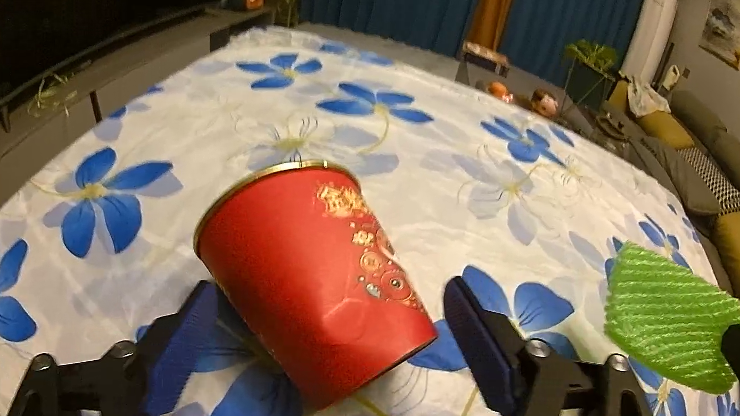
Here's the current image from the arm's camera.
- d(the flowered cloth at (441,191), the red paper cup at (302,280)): 158mm
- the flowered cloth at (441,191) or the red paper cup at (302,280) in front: the red paper cup
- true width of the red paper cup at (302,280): 63mm
